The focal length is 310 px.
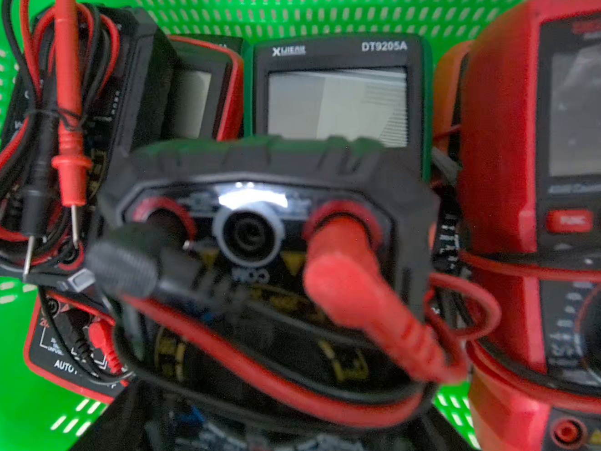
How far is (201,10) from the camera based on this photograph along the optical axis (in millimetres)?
181

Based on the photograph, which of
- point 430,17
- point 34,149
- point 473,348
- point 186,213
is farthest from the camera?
point 430,17

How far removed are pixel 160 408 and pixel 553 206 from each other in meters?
0.13

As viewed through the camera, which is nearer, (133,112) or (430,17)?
(133,112)

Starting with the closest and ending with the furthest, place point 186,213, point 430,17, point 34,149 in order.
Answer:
point 186,213, point 34,149, point 430,17

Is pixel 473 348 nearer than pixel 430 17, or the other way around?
pixel 473 348

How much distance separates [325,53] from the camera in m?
0.14

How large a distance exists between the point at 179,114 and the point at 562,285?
0.17 m

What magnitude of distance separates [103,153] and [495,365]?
171 mm

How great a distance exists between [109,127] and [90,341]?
9.9 cm

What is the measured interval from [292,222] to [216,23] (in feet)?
0.61

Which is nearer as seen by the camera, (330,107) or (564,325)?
(564,325)

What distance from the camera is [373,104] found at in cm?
14.0

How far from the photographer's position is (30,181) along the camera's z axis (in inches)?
4.02

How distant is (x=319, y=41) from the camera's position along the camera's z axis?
141mm

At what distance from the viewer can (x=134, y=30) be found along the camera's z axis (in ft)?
0.41

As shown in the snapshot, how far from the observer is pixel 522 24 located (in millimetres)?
103

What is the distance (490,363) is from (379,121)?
10.0cm

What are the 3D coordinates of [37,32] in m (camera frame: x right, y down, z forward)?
(-0.111, -0.076, 0.116)

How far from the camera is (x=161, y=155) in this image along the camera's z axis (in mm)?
60

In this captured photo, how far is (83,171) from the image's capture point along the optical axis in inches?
4.26

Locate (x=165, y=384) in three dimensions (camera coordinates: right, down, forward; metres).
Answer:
(-0.031, 0.033, 0.068)

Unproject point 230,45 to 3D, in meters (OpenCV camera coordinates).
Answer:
(-0.043, -0.101, 0.176)
